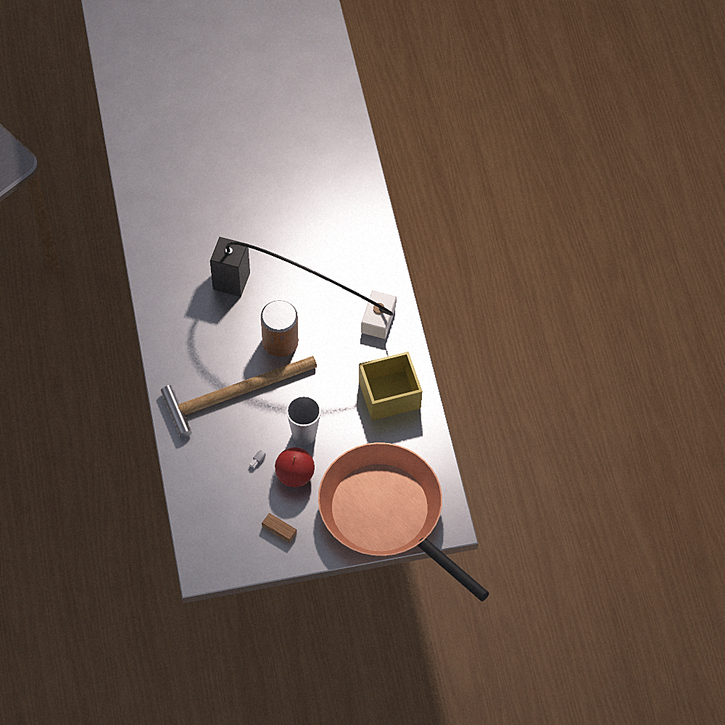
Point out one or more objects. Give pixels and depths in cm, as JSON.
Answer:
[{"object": "can", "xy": [279, 328], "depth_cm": 364.4}, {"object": "bin", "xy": [390, 386], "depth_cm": 370.7}]

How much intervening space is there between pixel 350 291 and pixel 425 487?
0.41 meters

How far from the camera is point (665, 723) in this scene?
4.17 metres

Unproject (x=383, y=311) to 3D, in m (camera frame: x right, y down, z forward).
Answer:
(0.043, -0.103, 3.724)

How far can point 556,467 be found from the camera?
14.682 ft

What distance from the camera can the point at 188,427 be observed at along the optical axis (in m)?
3.63

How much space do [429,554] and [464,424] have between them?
3.507 ft

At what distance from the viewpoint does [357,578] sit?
432.5 centimetres

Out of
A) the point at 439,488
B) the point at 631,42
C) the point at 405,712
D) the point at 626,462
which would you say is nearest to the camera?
the point at 439,488

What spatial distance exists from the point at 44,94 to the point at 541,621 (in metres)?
1.98

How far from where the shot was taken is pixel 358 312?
3793mm

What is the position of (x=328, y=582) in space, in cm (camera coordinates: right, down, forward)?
(-7.9, 51.7, 432.0)

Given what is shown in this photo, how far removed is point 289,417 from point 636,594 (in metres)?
1.18

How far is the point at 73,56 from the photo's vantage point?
5063 mm

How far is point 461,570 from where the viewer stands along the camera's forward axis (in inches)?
135.94

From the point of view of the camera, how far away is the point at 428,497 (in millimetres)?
3579

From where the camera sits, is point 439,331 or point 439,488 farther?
point 439,331

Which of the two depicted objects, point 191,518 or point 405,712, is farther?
point 405,712
